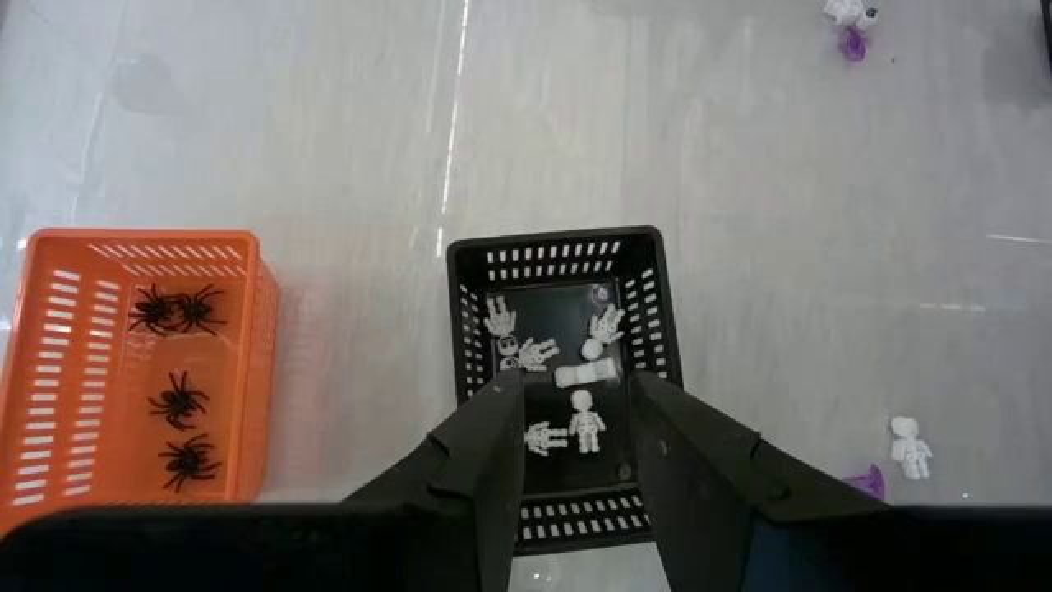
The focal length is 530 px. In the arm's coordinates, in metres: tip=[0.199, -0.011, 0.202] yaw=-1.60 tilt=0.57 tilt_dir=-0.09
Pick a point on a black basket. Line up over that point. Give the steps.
Black basket: at (561, 273)
Going straight down, the gripper lands at: (536, 410)
Offset right in the picture ≈ 0.014 m
Offset up in the picture ≈ 0.078 m
Picture right, in the arm's axes = (cos(yaw), sin(yaw)) = (cos(-1.60), sin(-1.60)) = (-0.029, -1.000)
Picture up, in the arm's axes = (-sin(yaw), cos(yaw)) = (1.000, -0.029)
Move = offset right * picture right + offset up * picture up = 0.014 * (-0.029, -1.000) + 0.078 * (1.000, -0.029) = (0.078, -0.016) m
New position = tip + move = (0.199, -0.011) + (0.078, -0.016) = (0.277, -0.027) m
Length of the move = sqrt(0.078^2 + (-0.016)^2) = 0.080 m
Lined up before moving (within 0.02 m)? 0.080 >= 0.02, so no
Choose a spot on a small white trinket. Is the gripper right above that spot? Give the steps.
Small white trinket: at (585, 425)
Going straight down, the gripper lands at: (536, 410)
Offset right in the picture ≈ 0.027 m
Offset up in the picture ≈ -0.008 m
Picture right, in the arm's axes = (cos(yaw), sin(yaw)) = (cos(-1.60), sin(-1.60)) = (-0.029, -1.000)
Picture up, in the arm's axes = (-sin(yaw), cos(yaw)) = (1.000, -0.029)
Move = offset right * picture right + offset up * picture up = 0.027 * (-0.029, -1.000) + (-0.008) * (1.000, -0.029) = (-0.009, -0.027) m
New position = tip + move = (0.199, -0.011) + (-0.009, -0.027) = (0.190, -0.038) m
Length of the move = sqrt((-0.009)^2 + (-0.027)^2) = 0.028 m
Lined up (within 0.02 m)? 0.028 >= 0.02, so no
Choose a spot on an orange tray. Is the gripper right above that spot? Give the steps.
Orange tray: at (89, 367)
Going straight down, the gripper lands at: (536, 410)
Offset right in the picture ≈ -0.246 m
Offset up in the picture ≈ 0.022 m
Picture right, in the arm's axes = (cos(yaw), sin(yaw)) = (cos(-1.60), sin(-1.60)) = (-0.029, -1.000)
Picture up, in the arm's axes = (-sin(yaw), cos(yaw)) = (1.000, -0.029)
Move = offset right * picture right + offset up * picture up = -0.246 * (-0.029, -1.000) + 0.022 * (1.000, -0.029) = (0.029, 0.245) m
New position = tip + move = (0.199, -0.011) + (0.029, 0.245) = (0.228, 0.234) m
Length of the move = sqrt(0.029^2 + 0.245^2) = 0.247 m
Lined up (within 0.02 m)? 0.247 >= 0.02, so no
